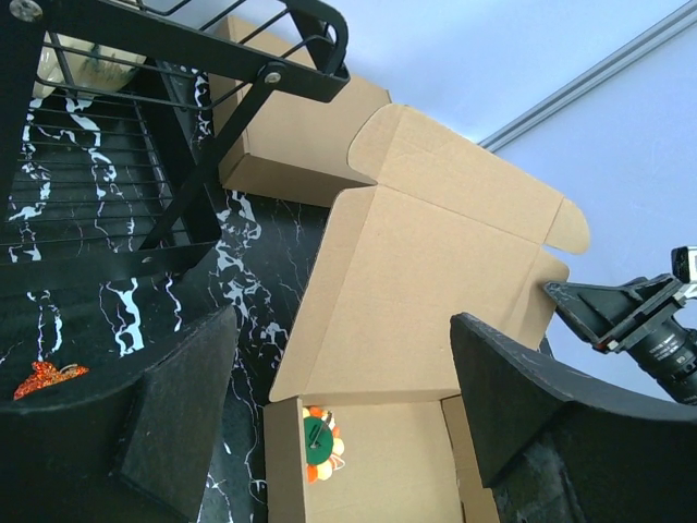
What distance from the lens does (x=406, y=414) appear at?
0.495m

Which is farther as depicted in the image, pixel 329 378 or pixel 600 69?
pixel 600 69

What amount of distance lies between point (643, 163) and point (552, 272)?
1.325 feet

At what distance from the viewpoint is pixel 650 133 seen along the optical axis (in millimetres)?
718

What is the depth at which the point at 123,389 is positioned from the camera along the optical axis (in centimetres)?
7.4

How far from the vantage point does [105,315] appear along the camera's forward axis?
1.096 feet

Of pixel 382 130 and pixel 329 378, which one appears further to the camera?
pixel 329 378

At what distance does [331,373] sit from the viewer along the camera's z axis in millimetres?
357

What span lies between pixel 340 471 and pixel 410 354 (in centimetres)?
13.4

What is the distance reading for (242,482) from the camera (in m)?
0.353

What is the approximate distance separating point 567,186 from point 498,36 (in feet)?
1.111

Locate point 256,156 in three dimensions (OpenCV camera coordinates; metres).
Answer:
(-0.092, -0.107, 0.416)

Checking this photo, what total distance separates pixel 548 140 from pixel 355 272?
691 millimetres

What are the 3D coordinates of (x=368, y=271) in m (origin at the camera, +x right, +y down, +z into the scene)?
(0.015, 0.005, 0.343)

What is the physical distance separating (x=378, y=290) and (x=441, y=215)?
0.085 meters

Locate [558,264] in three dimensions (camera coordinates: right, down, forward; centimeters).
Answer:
(24.0, -0.2, 48.8)

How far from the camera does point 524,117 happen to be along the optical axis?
2.832 ft

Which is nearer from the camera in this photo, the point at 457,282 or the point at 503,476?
the point at 503,476

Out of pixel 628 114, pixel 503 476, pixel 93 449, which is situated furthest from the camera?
pixel 628 114

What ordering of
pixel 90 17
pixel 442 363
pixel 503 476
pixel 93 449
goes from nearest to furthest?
pixel 93 449
pixel 503 476
pixel 90 17
pixel 442 363

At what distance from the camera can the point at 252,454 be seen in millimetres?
366

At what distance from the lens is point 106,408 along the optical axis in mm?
68

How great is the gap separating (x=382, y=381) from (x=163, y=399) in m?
0.329
